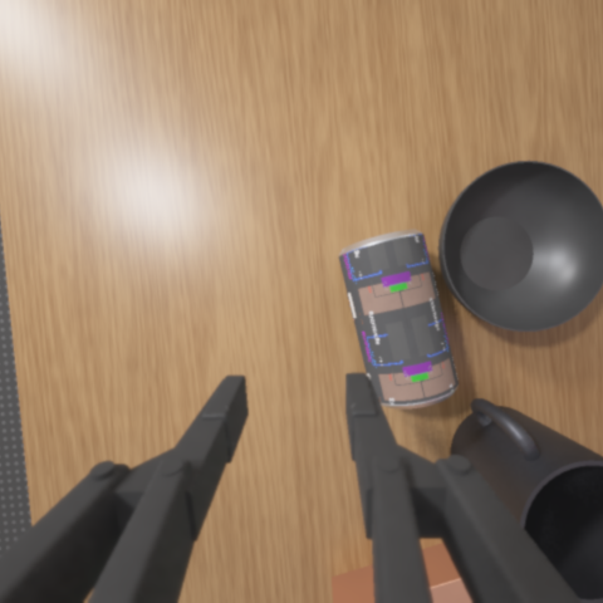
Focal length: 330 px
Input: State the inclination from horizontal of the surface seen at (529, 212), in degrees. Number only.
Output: 34
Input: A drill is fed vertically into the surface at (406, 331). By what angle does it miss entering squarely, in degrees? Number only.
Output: 6
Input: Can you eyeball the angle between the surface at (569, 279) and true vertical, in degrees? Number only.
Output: 38
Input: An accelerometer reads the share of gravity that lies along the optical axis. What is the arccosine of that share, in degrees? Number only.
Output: 2
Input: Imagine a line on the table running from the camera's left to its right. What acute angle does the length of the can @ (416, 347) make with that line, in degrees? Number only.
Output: 76
